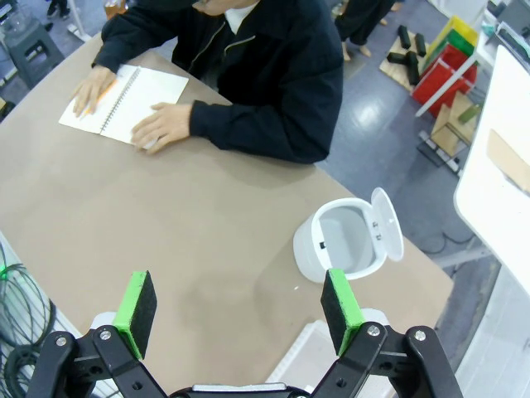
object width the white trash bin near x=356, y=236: 13 cm
